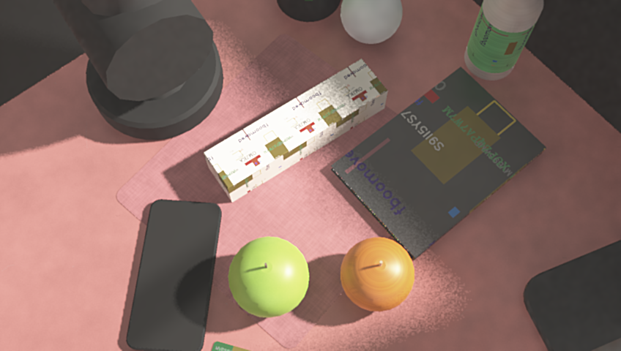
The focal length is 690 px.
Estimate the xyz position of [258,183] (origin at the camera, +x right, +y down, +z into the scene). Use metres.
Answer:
(-0.053, 0.008, 0.697)

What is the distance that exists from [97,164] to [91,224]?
6.6 centimetres

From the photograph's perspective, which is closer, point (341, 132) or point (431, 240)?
point (431, 240)

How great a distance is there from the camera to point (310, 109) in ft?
2.28

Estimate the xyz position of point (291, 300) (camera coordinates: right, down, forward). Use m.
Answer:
(-0.016, 0.110, 0.610)

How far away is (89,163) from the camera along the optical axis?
0.72 metres

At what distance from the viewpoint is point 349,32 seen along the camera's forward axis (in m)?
0.74

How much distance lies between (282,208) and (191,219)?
3.57 inches

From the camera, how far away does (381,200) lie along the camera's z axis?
68.7cm

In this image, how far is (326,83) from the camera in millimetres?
706

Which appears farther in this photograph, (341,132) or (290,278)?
(341,132)

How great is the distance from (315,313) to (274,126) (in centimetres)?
18.7

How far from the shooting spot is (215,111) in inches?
29.08

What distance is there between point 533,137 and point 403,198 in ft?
0.50

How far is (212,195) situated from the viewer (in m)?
0.70

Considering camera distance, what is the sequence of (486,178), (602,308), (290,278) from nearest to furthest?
(290,278) → (602,308) → (486,178)

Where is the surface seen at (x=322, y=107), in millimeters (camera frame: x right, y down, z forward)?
(12, -69, 695)

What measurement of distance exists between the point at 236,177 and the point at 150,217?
0.321 feet

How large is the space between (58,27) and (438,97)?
4.475 ft

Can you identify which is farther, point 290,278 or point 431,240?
point 431,240

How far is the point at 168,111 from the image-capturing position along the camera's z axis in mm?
699

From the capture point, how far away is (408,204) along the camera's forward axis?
2.247 ft

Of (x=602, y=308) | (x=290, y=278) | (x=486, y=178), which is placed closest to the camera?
(x=290, y=278)
